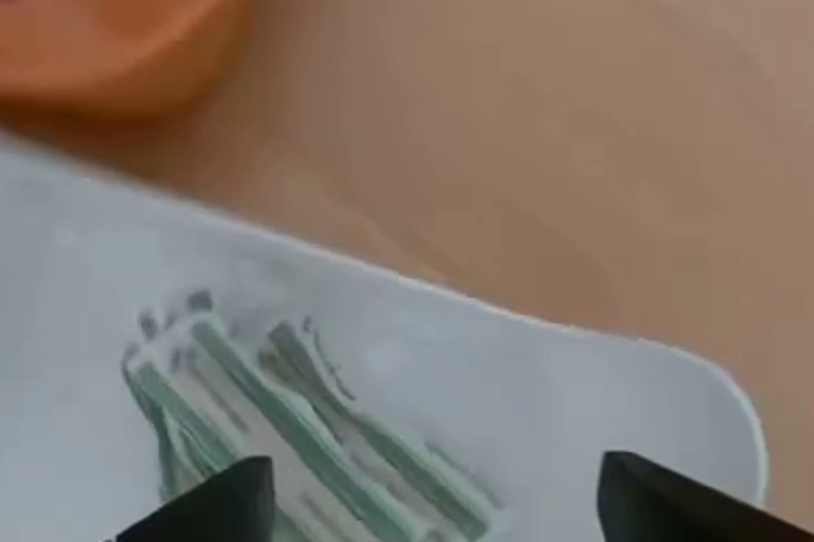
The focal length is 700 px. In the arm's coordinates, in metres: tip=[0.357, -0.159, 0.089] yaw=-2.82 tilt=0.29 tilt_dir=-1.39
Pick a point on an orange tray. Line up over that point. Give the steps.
Orange tray: at (103, 43)
Going straight down, the gripper lands at: (392, 403)
Gap right in the picture ~ -0.056 m
Gap up in the picture ~ 0.073 m
Picture right, in the arm's axes = (cos(yaw), sin(yaw)) = (cos(-2.82), sin(-2.82)) = (-0.949, -0.316)
Picture up, in the arm's axes = (-sin(yaw), cos(yaw)) = (0.316, -0.949)
Move = gap right * picture right + gap up * picture up = -0.056 * (-0.949, -0.316) + 0.073 * (0.316, -0.949) = (0.076, -0.052) m
Target = tip + move = (0.357, -0.159) + (0.076, -0.052) = (0.433, -0.211) m
Distance to move = sqrt(0.076**2 + (-0.052)**2) = 0.092 m
Lined up already (within 0.02 m)? 0.092 >= 0.02, so no
